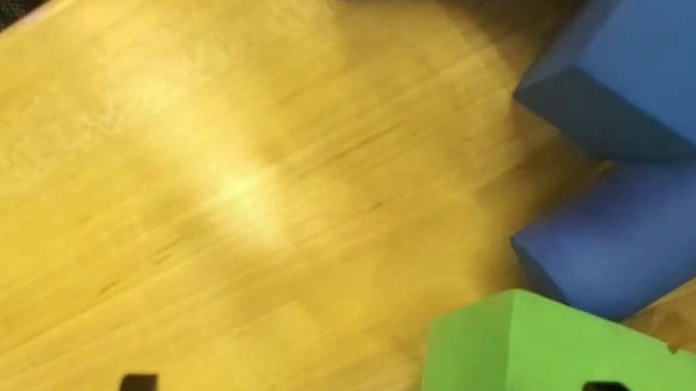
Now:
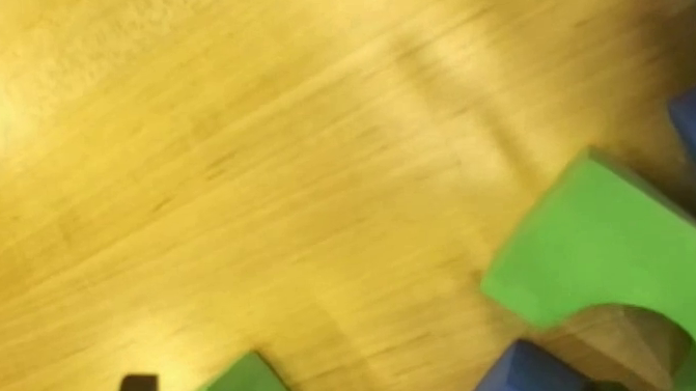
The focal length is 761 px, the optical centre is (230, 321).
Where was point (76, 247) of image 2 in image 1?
[16, 330]
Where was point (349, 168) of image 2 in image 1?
[284, 252]
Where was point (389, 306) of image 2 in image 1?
[322, 370]
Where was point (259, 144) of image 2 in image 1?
[204, 232]
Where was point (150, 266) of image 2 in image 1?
[94, 345]
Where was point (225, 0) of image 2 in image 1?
[173, 110]
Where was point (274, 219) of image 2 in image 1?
[217, 298]
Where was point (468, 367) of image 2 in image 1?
out of view
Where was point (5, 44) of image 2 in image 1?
out of view
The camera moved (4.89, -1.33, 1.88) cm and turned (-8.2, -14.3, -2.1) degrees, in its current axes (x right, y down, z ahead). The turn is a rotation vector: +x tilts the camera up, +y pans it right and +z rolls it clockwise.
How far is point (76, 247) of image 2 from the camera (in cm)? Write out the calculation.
Match in image 1: (16, 330)
Lens distortion: small
With the camera's turn undone = (16, 330) rotated by (8.2, 14.3, 2.1) degrees = (212, 217)
Parallax in x = 212 - 76 = 136 px
Pixels from centre = 212 - 230 = -18 px
Depth = (focal length × move right - pixels from centre × move ahead) / parallax = (761 × 4.89 - (-18) × 1.88) / 136 = (3721.29 - (-33.84)) / 136 = 3755.13 / 136 = 27.6 cm
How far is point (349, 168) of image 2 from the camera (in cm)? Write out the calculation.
Match in image 1: (284, 252)
Lens distortion: small
With the camera's turn undone = (284, 252) rotated by (8.2, 14.3, 2.1) degrees = (492, 139)
Parallax in x = 492 - 349 = 143 px
Pixels from centre = 492 - 230 = 262 px
Depth = (focal length × move right - pixels from centre × move ahead) / parallax = (761 × 4.89 - 262 × 1.88) / 143 = (3721.29 - 492.56) / 143 = 3228.73 / 143 = 22.6 cm
